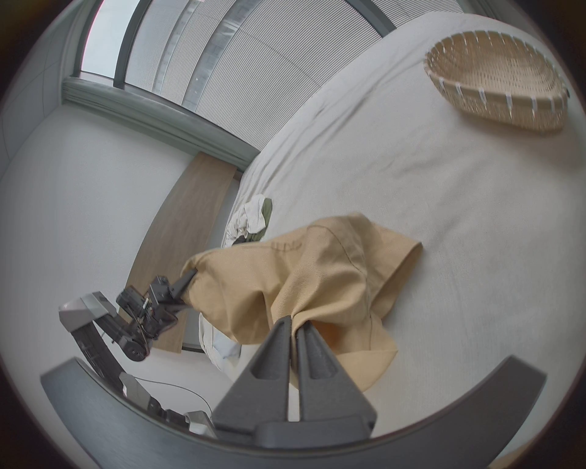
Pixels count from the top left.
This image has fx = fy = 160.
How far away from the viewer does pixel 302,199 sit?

16.3 inches

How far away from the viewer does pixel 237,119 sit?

42.6 inches

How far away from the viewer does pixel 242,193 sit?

41.9 inches

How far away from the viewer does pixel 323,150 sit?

16.4 inches

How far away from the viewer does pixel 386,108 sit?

10.4 inches

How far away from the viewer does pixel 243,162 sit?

52.4 inches

